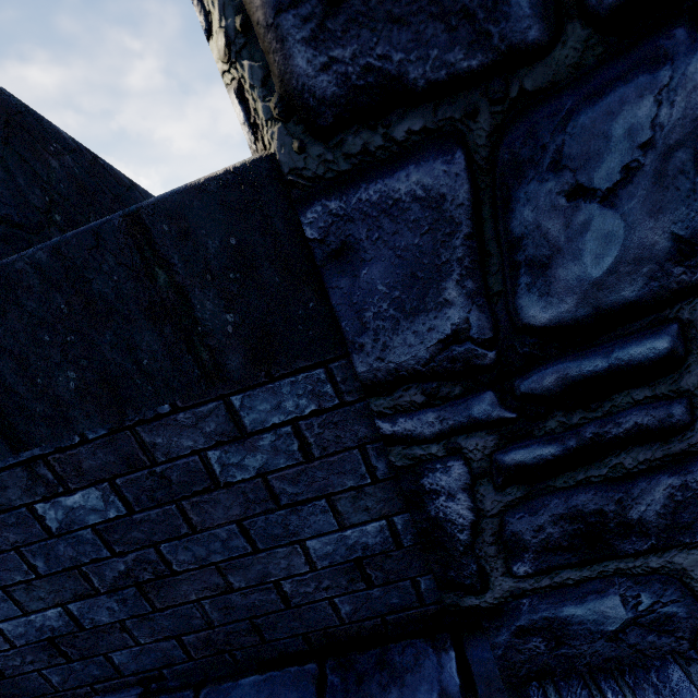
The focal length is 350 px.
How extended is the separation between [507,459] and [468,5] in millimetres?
1138

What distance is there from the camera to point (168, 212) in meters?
0.89

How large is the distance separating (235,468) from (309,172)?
3.00 ft

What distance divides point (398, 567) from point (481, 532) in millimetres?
336

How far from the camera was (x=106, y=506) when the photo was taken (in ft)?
3.93

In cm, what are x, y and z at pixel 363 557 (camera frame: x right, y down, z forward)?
(5, 75, 126)

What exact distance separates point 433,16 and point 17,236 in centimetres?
181

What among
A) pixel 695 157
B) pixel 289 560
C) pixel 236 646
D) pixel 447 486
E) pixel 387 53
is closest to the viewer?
pixel 387 53

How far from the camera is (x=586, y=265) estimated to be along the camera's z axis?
0.89 metres

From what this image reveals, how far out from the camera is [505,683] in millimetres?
1431

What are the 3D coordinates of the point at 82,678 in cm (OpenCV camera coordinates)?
(-114, 141, 149)

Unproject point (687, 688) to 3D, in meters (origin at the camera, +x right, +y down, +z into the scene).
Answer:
(1.24, 1.24, 1.27)

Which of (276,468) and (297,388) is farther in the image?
(276,468)

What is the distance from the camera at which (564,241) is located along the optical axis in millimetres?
873

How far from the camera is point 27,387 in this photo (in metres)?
1.05

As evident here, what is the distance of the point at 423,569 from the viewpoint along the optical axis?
4.18ft

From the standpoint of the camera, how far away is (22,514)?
1.21m

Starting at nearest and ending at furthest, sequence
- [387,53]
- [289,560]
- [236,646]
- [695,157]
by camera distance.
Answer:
[387,53], [695,157], [289,560], [236,646]

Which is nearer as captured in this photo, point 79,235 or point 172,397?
point 79,235

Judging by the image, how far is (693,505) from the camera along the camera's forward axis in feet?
3.69

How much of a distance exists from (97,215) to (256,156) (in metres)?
1.55

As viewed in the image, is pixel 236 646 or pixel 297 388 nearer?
pixel 297 388

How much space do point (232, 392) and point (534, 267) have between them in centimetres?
91
